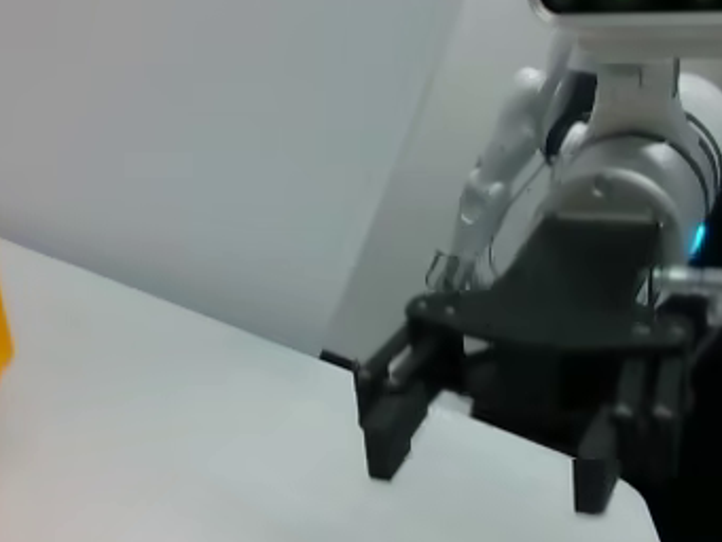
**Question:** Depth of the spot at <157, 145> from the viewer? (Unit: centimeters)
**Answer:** approx. 79.6cm

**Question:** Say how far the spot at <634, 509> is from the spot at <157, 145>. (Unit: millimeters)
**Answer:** approx. 361mm

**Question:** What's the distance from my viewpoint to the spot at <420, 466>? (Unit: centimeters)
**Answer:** approx. 70.2cm

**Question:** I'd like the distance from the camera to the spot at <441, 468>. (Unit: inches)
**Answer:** approx. 27.9in

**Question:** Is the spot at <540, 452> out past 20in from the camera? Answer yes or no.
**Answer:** yes

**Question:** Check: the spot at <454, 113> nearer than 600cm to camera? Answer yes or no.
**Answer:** yes

